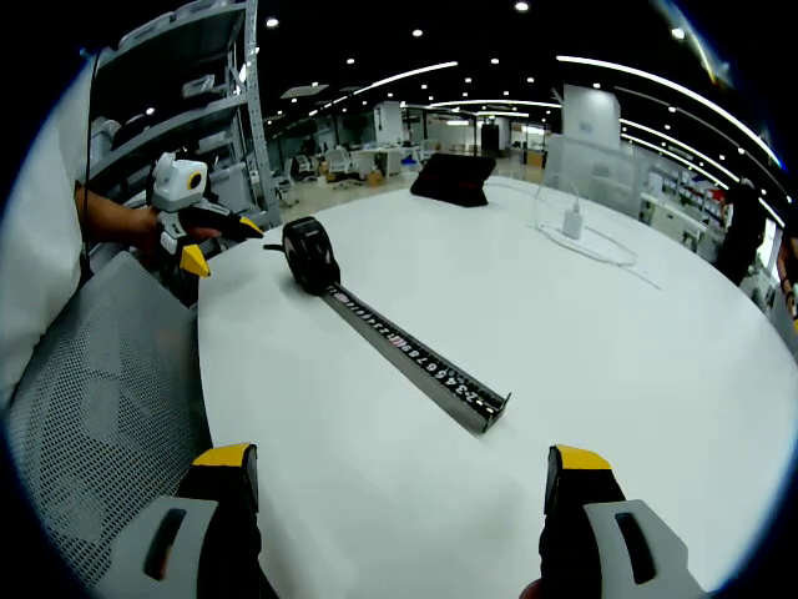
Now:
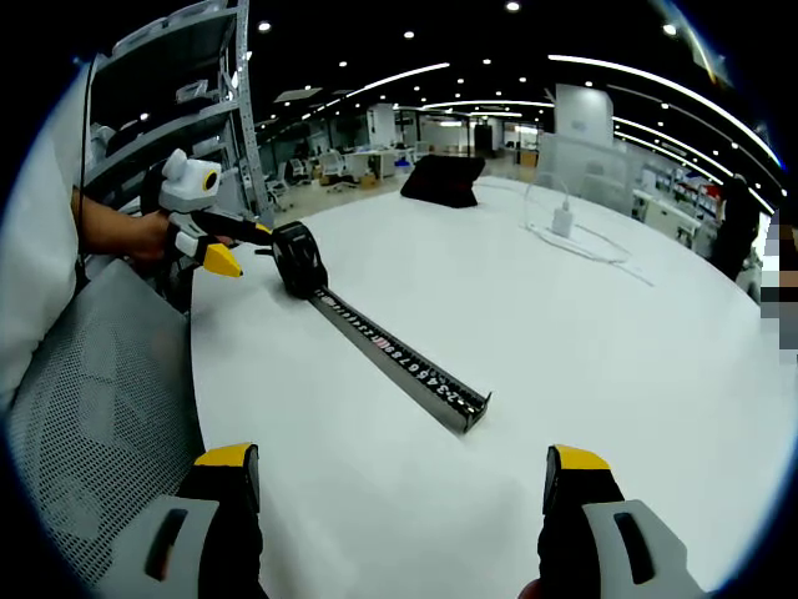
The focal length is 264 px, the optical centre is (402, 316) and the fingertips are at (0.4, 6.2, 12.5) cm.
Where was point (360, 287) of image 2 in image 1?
[368, 284]
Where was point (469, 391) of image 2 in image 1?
[488, 391]
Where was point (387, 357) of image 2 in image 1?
[403, 356]
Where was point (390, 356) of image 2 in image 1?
[407, 354]
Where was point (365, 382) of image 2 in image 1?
[378, 380]
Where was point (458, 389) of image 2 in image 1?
[477, 390]
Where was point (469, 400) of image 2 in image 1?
[489, 400]
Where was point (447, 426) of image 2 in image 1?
[465, 426]
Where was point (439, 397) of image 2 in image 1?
[458, 397]
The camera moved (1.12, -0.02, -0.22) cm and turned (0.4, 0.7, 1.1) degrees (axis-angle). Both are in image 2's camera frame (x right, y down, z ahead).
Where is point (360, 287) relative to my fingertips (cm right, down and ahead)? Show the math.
In image 1: (368, 284)
Lens distortion: small
Without the rotation = (368, 284) rotated by (-0.4, -0.7, -1.1) degrees = (364, 287)
Disparity in x = 364 - 360 = 4 px, too small to triangulate
Estimated depth: about 31.7 cm
Right of the camera = (x - centre x) * depth / focal length = (360 - 402) * 31.7 / 264 = -5.0 cm
Down from the camera = (y - centre y) * depth / focal length = (287 - 316) * 31.7 / 264 = -3.5 cm
From the fingertips = (right, down, depth) - fingertips = (-5.0, -3.5, 31.7) - (0.4, 6.2, 12.5) = (-5.4, -9.7, 19.2) cm
Between the fingers? no
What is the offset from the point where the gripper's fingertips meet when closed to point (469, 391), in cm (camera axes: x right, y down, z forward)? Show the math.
In image 1: (488, 391)
Lens distortion: too large to triangulate
Estimated depth: about 17.6 cm
Right of the camera: about 4.7 cm
Down from the camera: about 5.2 cm
From the fingertips = (right, down, depth) - fingertips = (4.7, 5.2, 17.6) - (0.4, 6.2, 12.5) = (4.3, -1.0, 5.1) cm
Between the fingers? no
